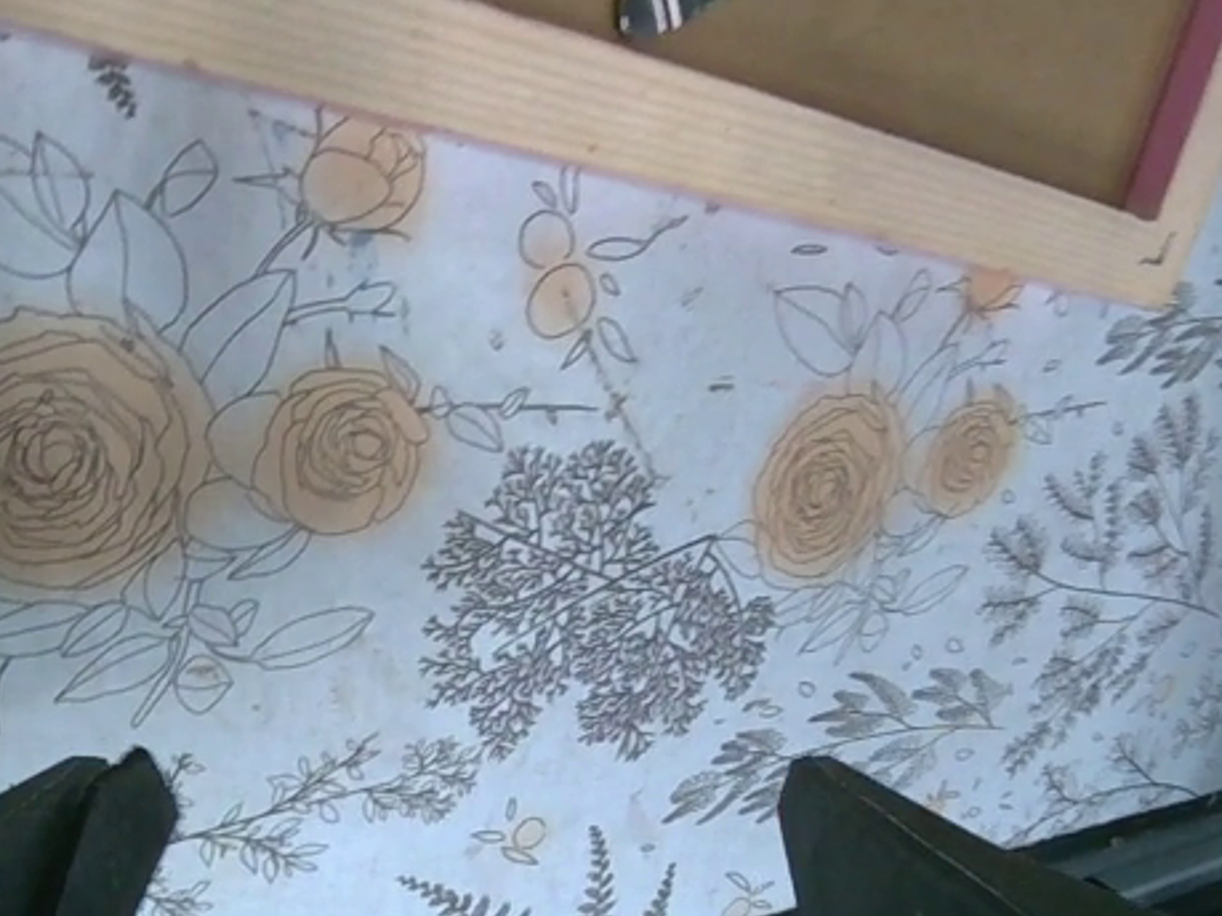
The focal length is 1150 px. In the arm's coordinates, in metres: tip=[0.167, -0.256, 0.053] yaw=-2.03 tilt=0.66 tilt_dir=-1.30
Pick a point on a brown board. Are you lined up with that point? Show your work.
Brown board: at (1002, 67)
Where the gripper would land if lowered vertically: (318, 635)
Gap right in the picture ≈ 0.130 m
Gap up in the picture ≈ 0.083 m
Picture right, in the arm's axes = (cos(yaw), sin(yaw)) = (cos(-2.03), sin(-2.03)) = (-0.443, -0.896)
Picture up, in the arm's axes = (-sin(yaw), cos(yaw)) = (0.896, -0.443)
Move = gap right × picture right + gap up × picture up = 0.130 × (-0.443, -0.896) + 0.083 × (0.896, -0.443) = (0.017, -0.153) m
Goal = tip + move = (0.167, -0.256) + (0.017, -0.153) = (0.184, -0.409) m
Length of the move = √(0.017² + (-0.153)²) = 0.154 m
Lined up (within 0.02 m)? 0.154 ≥ 0.02, so no
